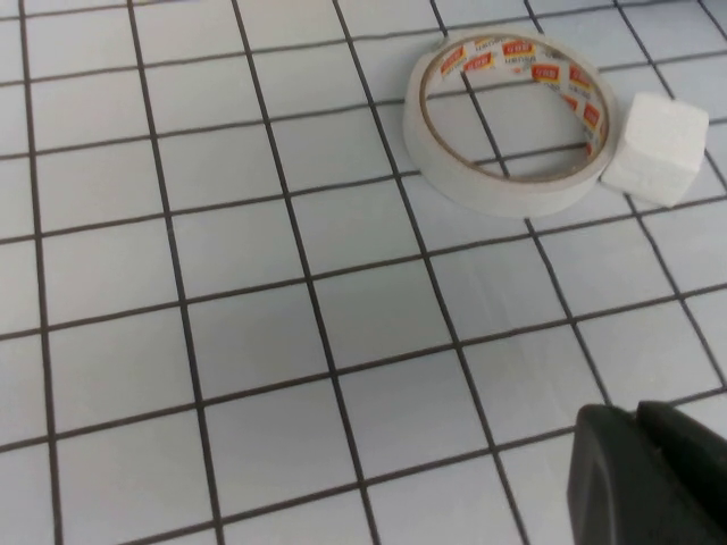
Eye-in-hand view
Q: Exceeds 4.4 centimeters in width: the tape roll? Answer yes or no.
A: yes
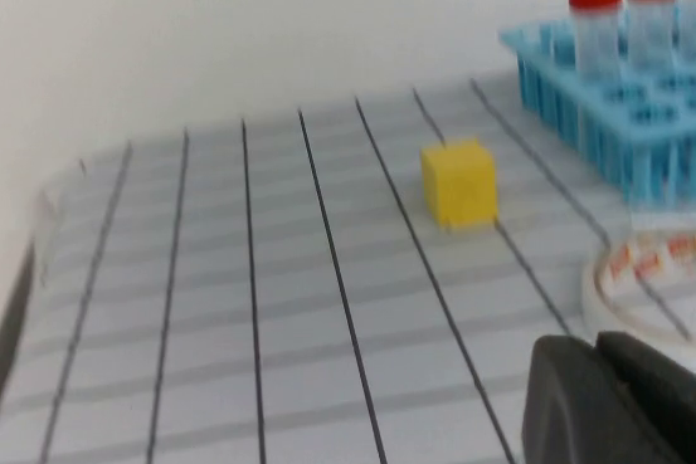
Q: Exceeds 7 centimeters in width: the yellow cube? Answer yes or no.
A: no
